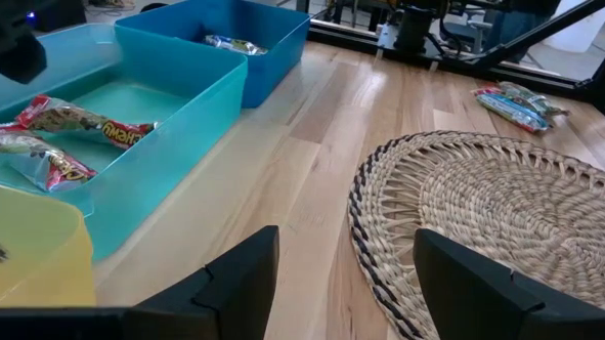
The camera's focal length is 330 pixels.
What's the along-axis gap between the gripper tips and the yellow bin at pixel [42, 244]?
0.057 m.

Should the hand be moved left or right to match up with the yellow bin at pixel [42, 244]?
Left.

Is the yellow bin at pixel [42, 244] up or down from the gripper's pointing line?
Down.

